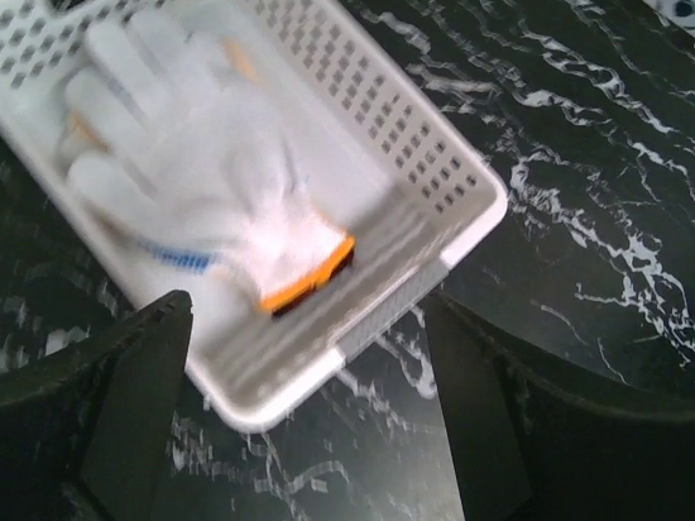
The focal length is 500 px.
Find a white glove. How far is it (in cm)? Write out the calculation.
Position in the image: (195, 176)
Edge pixels: (87, 49), (303, 295)
Span in pixels = sqrt((303 - 87)^2 + (295 - 49)^2) = 327 px
Physical span ≈ 21.6 cm
Depth = focal length * physical span / span in pixels = 500 * 21.6 / 327 = 33.0 cm
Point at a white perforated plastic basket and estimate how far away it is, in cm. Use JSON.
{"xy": [397, 176], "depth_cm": 36.8}
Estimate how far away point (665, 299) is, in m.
0.390
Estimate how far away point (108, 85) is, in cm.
33.0
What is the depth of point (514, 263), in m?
0.380
